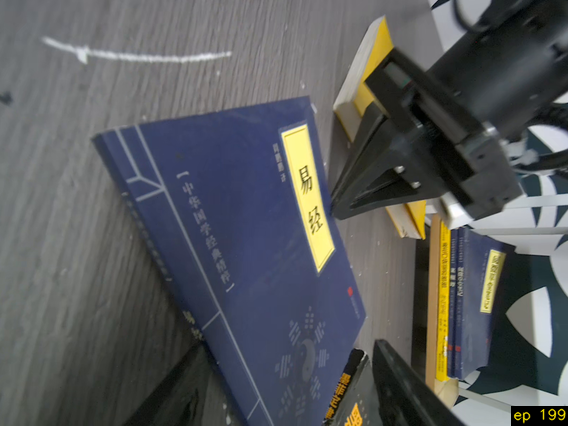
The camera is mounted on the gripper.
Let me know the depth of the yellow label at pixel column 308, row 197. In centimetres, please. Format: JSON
{"result_cm": 16.4}
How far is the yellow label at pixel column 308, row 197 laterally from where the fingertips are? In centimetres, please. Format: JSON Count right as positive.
{"right_cm": 1.1}
